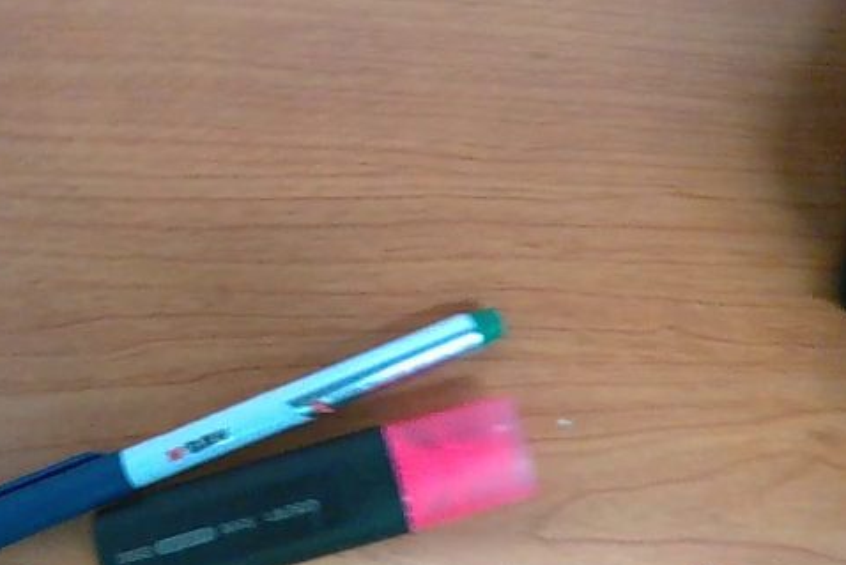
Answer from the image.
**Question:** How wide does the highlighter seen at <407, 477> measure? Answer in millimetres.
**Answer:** Around 25 millimetres

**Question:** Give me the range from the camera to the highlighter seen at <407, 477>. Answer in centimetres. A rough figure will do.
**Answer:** Around 16 centimetres

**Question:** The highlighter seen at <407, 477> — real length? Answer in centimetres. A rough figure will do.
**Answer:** Around 10 centimetres

